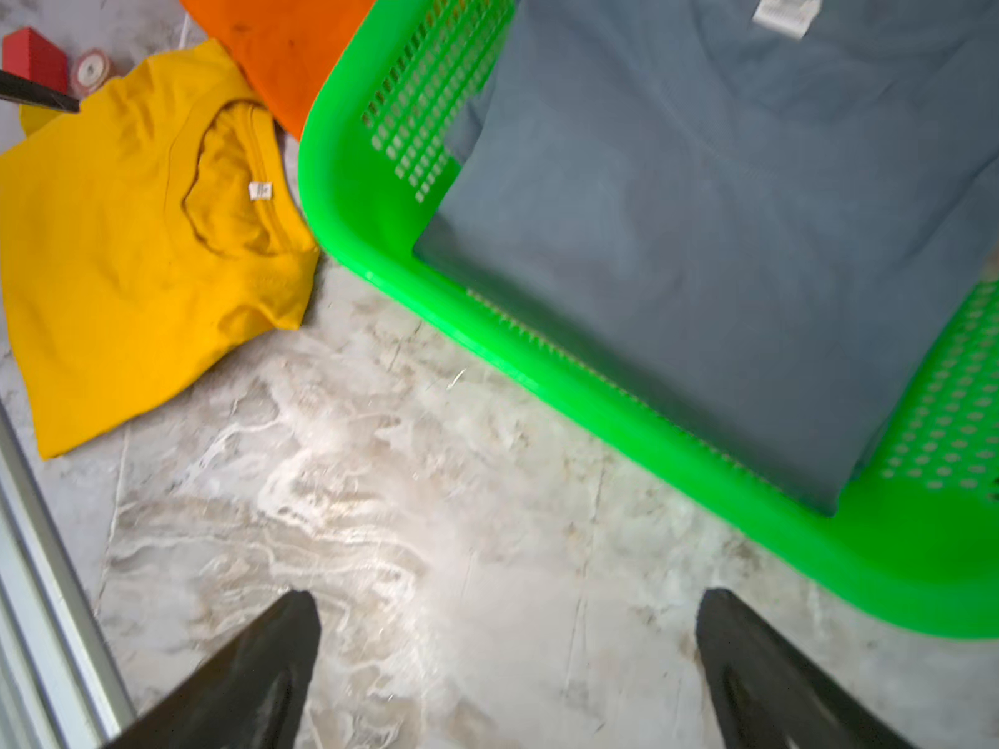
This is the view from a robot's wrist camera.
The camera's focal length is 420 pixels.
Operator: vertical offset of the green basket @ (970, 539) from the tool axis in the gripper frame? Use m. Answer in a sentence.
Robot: The TCP, moving up or down in the gripper's own frame to center on the green basket @ (970, 539), needs to go 0.042 m down.
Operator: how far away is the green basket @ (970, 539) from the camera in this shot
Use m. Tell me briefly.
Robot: Approximately 0.167 m.
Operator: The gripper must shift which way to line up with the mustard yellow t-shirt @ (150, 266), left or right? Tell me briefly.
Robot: Left, judging by the image.
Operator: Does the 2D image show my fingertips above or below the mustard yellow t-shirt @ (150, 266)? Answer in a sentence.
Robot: In the 2D image, the fingertips are below the mustard yellow t-shirt @ (150, 266).
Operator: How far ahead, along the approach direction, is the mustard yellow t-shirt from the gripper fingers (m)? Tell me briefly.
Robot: 0.253 m.
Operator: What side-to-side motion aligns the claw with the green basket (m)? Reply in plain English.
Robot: 0.182 m to the right to line up with the green basket.
